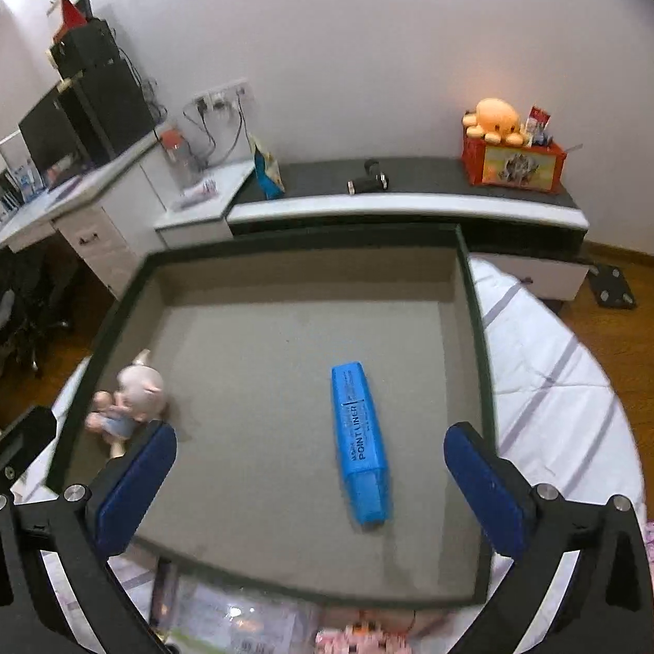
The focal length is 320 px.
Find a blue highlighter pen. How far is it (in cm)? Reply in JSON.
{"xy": [361, 455], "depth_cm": 17.0}
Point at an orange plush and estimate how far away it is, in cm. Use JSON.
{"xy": [494, 121], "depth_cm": 65.1}
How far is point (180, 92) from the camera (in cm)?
91.2
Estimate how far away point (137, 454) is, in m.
0.082
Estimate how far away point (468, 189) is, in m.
0.821
